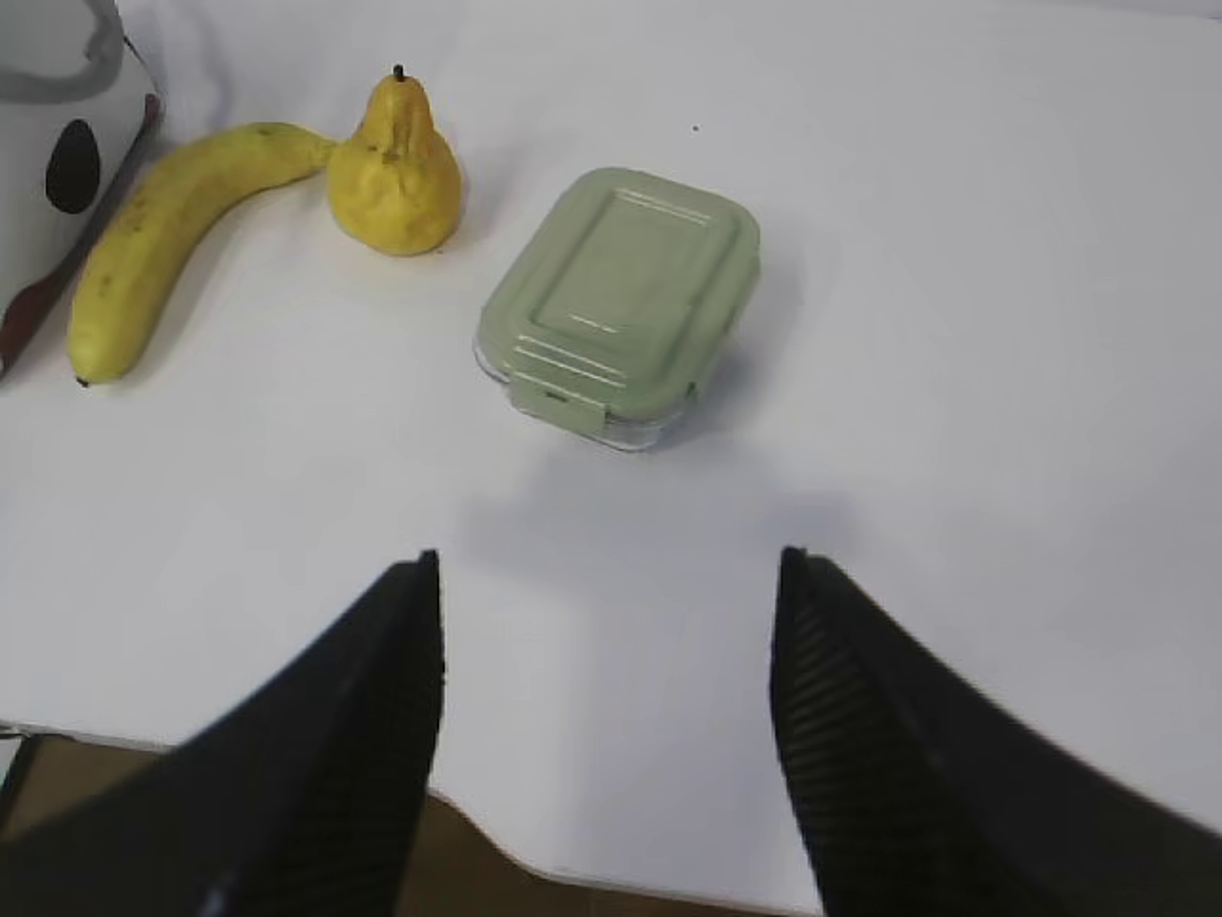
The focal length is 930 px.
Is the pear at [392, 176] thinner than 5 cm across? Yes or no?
No
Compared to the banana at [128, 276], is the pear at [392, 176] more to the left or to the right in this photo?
Right
